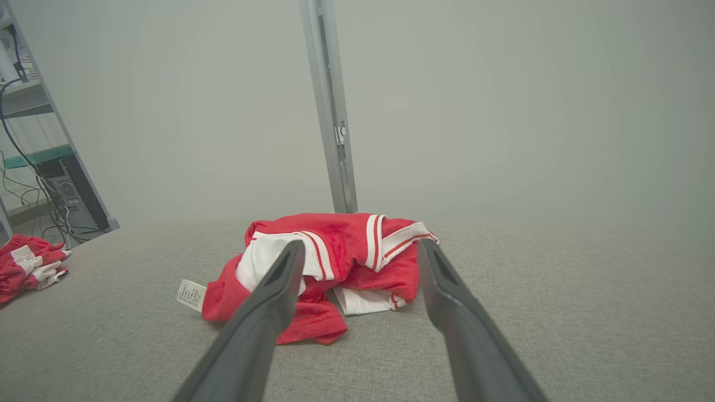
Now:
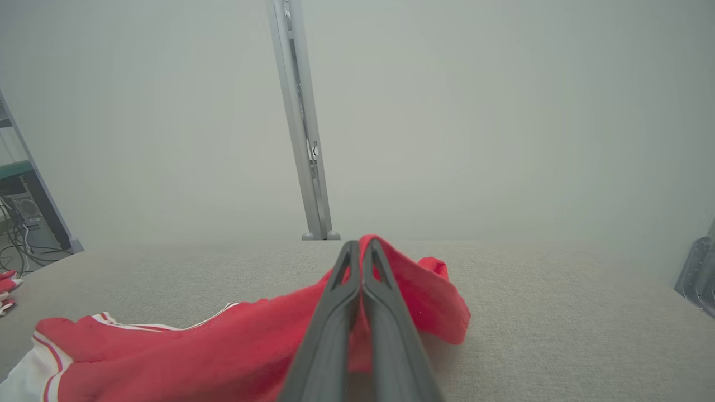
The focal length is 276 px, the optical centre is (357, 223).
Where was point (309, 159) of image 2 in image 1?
[337, 144]
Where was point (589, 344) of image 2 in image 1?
[632, 316]
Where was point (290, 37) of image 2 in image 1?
[320, 14]
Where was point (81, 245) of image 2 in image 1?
[117, 224]
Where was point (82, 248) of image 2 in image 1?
[119, 226]
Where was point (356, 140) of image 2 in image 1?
[383, 121]
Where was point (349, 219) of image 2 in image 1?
[374, 201]
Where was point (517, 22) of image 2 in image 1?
out of view
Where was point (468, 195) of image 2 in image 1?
[498, 178]
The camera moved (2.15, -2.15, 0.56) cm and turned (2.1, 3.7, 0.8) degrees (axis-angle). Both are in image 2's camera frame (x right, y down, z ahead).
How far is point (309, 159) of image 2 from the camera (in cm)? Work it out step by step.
Match in image 1: (337, 144)
Lens distortion: small
Corrected for the turn = (337, 144) rotated by (-2.1, -3.7, -0.8) degrees = (318, 155)
Parallax in x = 318 - 309 = 9 px, too small to triangulate
Depth by eye ≈ 74.3 cm
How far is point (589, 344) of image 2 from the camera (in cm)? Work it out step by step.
Match in image 1: (632, 316)
Lens distortion: too large to triangulate
Depth by eye ≈ 23.9 cm
